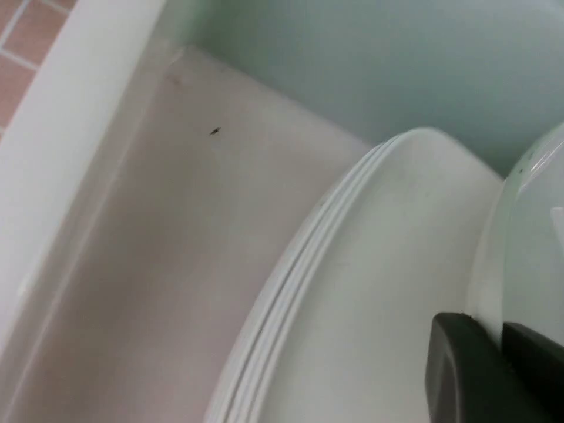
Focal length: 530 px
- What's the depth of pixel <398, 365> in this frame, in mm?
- ~227 millimetres
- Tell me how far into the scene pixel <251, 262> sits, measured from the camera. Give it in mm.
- ~284 millimetres
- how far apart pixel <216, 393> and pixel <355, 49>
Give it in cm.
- ~18.5 centimetres
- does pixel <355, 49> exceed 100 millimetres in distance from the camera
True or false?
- true
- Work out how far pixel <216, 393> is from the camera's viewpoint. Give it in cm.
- ~24.7 centimetres
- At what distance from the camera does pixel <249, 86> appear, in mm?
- ~310 millimetres
